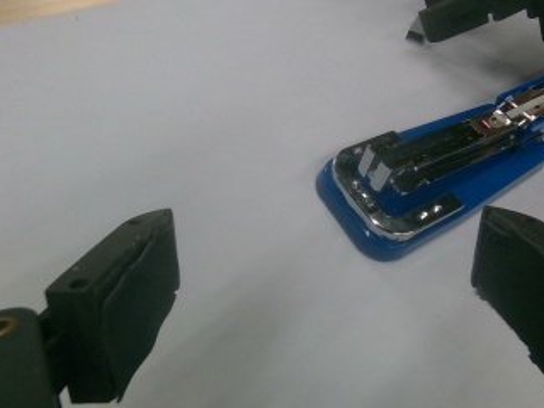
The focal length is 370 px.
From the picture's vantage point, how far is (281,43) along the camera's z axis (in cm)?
25.3

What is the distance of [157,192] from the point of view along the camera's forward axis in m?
0.176

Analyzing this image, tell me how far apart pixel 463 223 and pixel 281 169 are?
9.6 cm

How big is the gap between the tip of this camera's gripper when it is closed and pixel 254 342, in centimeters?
5.8

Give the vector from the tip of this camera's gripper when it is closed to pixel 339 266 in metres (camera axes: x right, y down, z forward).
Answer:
(0.015, 0.020, 0.050)

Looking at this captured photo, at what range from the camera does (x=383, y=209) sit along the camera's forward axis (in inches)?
6.31

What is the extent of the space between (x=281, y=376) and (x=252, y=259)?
49mm

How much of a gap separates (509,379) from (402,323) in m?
0.046

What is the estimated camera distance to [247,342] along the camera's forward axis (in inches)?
5.58

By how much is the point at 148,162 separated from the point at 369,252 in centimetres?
11.5

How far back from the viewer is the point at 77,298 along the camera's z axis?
64 millimetres

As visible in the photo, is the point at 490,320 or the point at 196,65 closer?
the point at 490,320

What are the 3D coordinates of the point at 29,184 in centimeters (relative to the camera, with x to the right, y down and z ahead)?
(-11.1, -0.9, 17.4)

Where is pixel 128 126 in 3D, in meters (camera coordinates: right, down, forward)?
(-0.076, -0.041, 0.199)

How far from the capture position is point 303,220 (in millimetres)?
175

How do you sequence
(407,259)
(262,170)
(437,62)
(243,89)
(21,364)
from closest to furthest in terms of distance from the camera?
(21,364) → (407,259) → (262,170) → (243,89) → (437,62)

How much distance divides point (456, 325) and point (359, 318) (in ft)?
0.137

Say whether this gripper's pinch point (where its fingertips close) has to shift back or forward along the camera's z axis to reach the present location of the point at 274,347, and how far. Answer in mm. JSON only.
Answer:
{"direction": "forward", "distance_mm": 28}

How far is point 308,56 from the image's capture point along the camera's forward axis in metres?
0.248

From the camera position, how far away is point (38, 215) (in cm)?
16.5

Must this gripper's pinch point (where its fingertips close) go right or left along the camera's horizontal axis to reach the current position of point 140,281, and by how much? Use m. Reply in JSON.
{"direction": "left", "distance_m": 0.043}

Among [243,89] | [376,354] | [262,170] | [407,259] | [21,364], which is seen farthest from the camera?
[243,89]

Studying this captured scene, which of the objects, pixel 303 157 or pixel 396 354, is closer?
pixel 396 354

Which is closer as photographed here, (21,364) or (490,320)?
(21,364)

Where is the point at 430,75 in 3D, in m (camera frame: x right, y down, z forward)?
(0.110, -0.088, 0.248)

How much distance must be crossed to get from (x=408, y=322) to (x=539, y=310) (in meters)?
0.084

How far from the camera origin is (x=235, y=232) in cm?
16.8
